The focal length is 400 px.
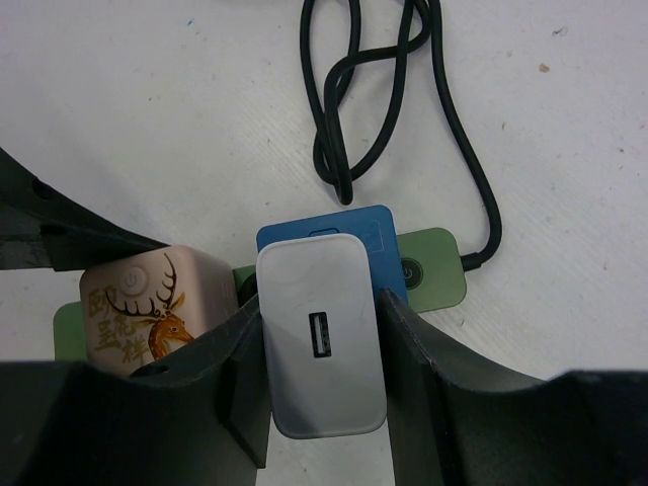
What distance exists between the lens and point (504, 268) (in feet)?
0.81

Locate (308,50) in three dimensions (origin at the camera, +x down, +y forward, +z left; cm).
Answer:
(-13.6, 27.1, 1.6)

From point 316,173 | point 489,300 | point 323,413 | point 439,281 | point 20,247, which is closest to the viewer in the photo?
point 323,413

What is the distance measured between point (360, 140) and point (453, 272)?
0.11 m

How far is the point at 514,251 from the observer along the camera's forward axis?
0.25 meters

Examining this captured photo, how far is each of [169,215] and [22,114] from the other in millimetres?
144

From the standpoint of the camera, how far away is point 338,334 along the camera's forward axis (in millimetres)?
113

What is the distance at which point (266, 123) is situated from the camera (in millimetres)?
273

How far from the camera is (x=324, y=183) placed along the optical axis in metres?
0.26

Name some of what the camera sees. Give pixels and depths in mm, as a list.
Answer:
- strip (430, 267): 219 mm
- white USB charger plug (319, 345): 112 mm

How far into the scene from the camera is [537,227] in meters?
0.25

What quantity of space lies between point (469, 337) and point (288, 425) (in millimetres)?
164

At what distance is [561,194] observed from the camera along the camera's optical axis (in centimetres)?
24.7

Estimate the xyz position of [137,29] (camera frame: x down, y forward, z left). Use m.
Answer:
(-0.163, 0.292, 0.145)

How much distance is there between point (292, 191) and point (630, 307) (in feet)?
0.72

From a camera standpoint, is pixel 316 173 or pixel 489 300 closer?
pixel 489 300

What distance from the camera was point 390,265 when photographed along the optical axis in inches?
6.43

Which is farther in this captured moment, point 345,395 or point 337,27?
point 337,27
